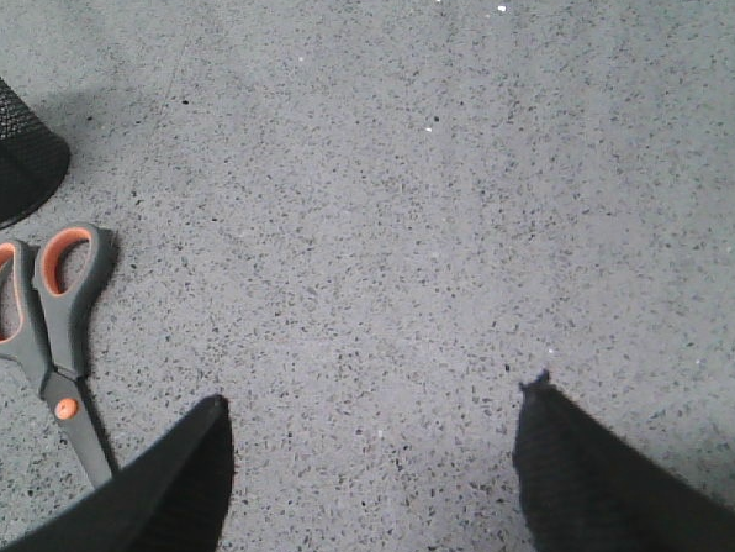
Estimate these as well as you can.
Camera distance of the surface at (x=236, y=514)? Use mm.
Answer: approx. 248 mm
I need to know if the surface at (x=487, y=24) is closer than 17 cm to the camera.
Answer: no
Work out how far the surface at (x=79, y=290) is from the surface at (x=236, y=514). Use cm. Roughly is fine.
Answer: approx. 15 cm
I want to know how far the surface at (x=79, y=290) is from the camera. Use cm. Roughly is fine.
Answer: approx. 32 cm
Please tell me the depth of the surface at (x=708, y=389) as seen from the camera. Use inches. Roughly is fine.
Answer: approx. 9 in
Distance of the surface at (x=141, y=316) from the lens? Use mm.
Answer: approx. 314 mm
